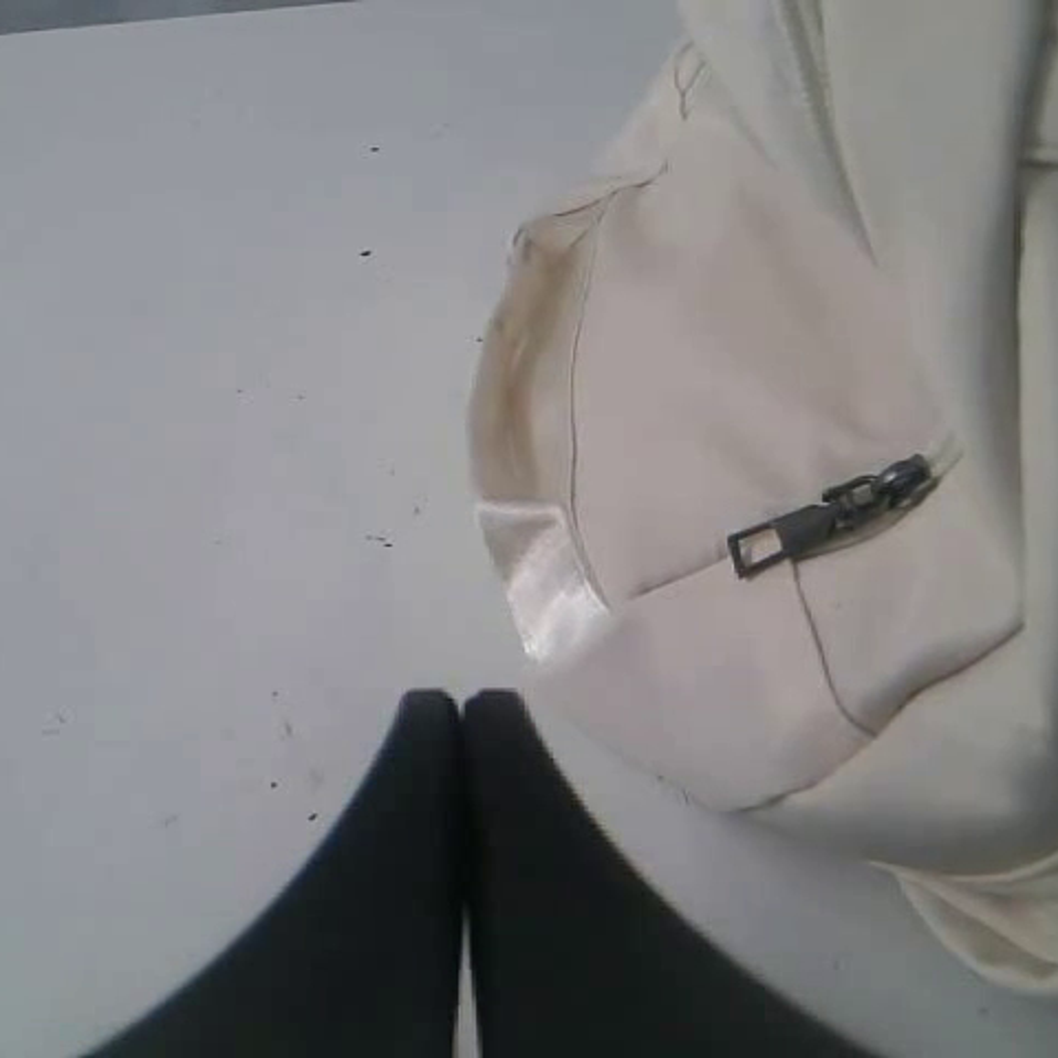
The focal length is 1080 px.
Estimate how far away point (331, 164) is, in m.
0.49
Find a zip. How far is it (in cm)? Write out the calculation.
Position in the image: (900, 486)
Edges: (734, 563), (931, 469)
Apparent size = sqrt((931 - 734)^2 + (563 - 469)^2) = 218 px
Actual size ≈ 4.0 cm
Depth = focal length * actual size / apparent size = 1080 * 4.0 / 218 = 19.8 cm
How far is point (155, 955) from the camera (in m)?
0.23
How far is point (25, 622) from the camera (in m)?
0.30
